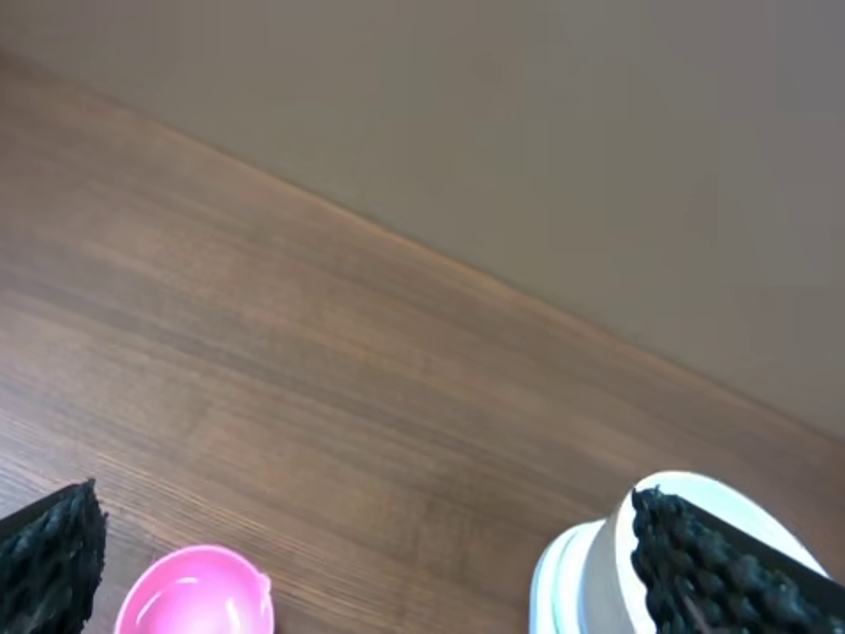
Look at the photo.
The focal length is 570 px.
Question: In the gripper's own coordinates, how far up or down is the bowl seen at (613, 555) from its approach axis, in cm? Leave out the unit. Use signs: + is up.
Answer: -17

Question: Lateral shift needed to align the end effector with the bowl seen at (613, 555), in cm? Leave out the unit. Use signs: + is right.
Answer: 12

